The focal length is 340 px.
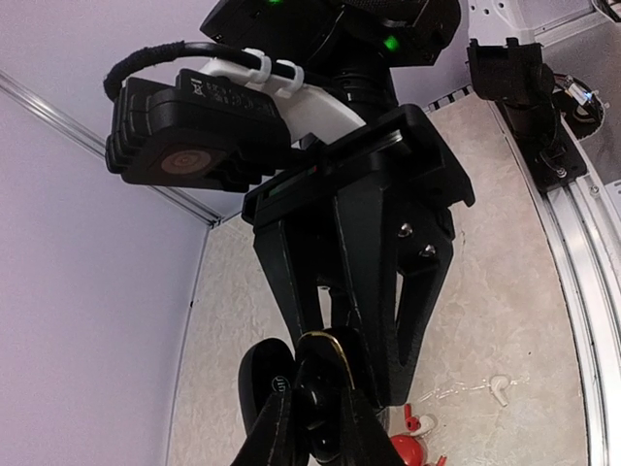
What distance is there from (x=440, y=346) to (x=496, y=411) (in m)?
0.099

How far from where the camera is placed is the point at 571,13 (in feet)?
1.251

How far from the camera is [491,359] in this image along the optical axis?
301 mm

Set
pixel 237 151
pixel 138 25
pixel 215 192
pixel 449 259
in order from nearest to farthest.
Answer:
1. pixel 237 151
2. pixel 449 259
3. pixel 138 25
4. pixel 215 192

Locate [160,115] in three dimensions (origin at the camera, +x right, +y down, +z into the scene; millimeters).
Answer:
(-37, -29, 76)

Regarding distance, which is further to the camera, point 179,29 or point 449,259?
point 179,29

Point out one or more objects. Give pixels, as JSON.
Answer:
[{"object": "open black charging case", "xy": [335, 388]}]

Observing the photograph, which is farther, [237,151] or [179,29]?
[179,29]

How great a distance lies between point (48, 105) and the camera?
23.46 inches

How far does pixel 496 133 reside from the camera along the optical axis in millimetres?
421

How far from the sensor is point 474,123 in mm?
455

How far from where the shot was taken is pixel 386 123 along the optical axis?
0.399 feet

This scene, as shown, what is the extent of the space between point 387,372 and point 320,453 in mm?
35

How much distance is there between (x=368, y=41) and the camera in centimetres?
17.2

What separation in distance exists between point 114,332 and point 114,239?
0.686 feet

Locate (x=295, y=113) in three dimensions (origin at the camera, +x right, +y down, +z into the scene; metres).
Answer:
(-0.006, -0.045, 0.122)

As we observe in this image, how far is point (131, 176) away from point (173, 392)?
735mm

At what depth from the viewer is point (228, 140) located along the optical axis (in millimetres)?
91
